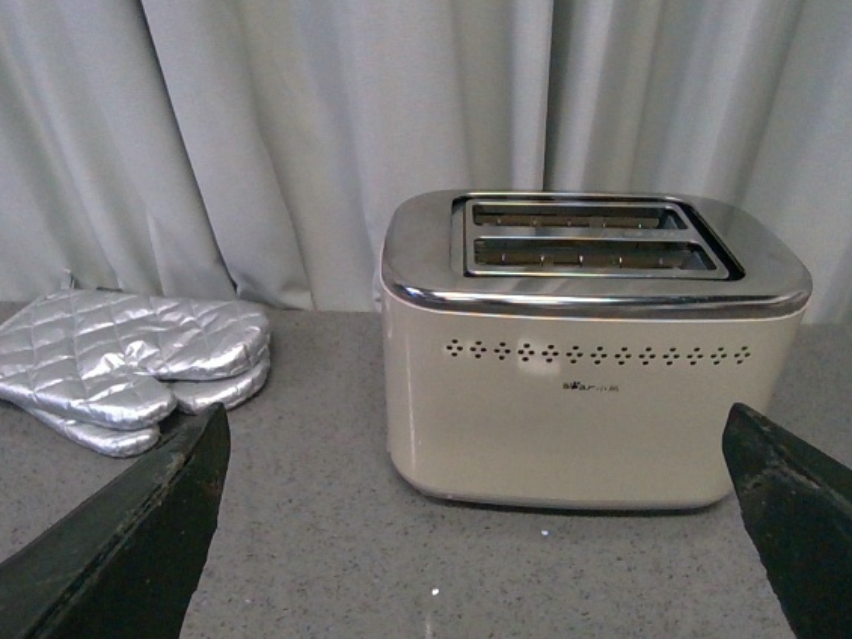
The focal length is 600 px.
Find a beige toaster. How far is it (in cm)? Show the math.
Position in the image: (576, 338)
Edge pixels: (385, 348), (786, 353)
Apparent size = √((786 - 385)² + (353 - 348)²) = 401 px
Physical size ≈ 23.0 cm
Distance from the camera = focal length × physical size / apparent size = 600 × 23.0 / 401 = 34.4 cm
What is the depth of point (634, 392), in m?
0.35
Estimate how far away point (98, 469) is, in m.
0.46
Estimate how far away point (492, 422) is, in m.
0.36
